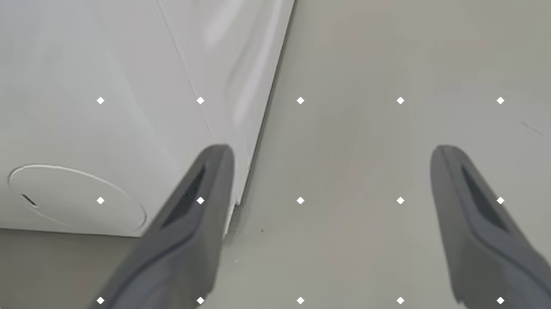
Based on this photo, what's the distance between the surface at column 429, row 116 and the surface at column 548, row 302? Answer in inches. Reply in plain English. The segment joining the surface at column 429, row 116 and the surface at column 548, row 302 has a length of 17.6 inches.
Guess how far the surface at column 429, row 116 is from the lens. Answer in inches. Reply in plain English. Relative to the camera, the surface at column 429, row 116 sits at a depth of 19.6 inches.
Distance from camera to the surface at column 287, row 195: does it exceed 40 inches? no
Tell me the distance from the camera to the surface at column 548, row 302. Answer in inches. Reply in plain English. The surface at column 548, row 302 lies at roughly 2.8 inches from the camera.
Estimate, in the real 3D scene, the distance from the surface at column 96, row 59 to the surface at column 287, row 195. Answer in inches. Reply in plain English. A string stretched from the surface at column 96, row 59 to the surface at column 287, row 195 would measure 9.7 inches.
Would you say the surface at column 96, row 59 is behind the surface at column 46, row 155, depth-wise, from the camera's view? no
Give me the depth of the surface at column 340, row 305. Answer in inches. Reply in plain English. By my estimate, the surface at column 340, row 305 is 15.9 inches from the camera.
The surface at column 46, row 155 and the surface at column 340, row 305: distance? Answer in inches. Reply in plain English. Taking depth into account, the surface at column 46, row 155 and the surface at column 340, row 305 are 9.5 inches apart.
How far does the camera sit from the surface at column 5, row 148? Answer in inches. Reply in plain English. The distance from the camera to the surface at column 5, row 148 is 14.3 inches.
